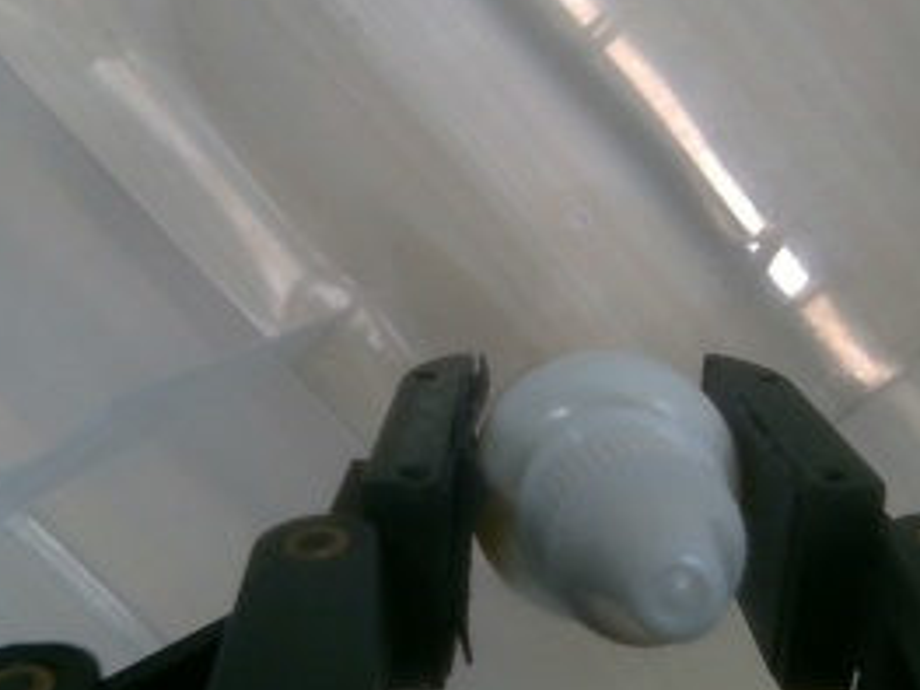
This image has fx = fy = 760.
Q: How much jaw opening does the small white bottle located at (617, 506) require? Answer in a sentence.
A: For the small white bottle located at (617, 506), the width is 0.027 meters.
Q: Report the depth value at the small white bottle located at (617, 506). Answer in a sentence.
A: From the viewpoint of this photo, the small white bottle located at (617, 506) is 0.072 meters away.
